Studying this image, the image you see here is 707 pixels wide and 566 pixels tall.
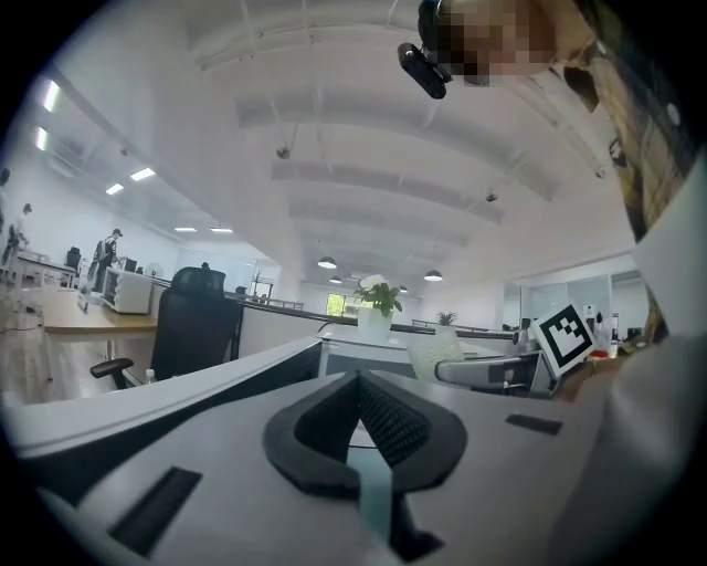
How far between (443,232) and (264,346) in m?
4.539

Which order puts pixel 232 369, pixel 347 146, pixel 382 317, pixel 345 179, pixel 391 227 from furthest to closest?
pixel 391 227 > pixel 345 179 > pixel 347 146 > pixel 382 317 > pixel 232 369

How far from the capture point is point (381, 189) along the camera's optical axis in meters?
3.104

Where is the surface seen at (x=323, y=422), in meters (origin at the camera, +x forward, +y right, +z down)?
(0.064, -0.015, 0.065)

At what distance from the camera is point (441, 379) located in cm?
16.7

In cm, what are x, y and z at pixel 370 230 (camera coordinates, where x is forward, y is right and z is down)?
(438.7, 41.1, -146.6)

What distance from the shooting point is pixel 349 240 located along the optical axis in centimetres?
489.8

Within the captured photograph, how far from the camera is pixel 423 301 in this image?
5643mm

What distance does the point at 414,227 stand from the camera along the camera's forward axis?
403.4 cm

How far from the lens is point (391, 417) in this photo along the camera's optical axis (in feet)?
0.222

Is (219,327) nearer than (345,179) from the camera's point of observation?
Yes

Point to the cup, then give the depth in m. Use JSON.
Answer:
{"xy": [433, 357], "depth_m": 0.191}

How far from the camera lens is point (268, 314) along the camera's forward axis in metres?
0.811

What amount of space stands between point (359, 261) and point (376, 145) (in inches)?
148.86

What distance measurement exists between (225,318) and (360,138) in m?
2.943

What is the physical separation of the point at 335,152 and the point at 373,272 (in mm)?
4187

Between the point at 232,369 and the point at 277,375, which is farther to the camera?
the point at 277,375

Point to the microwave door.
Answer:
(130, 292)

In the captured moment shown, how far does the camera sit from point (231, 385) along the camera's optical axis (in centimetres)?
8.5
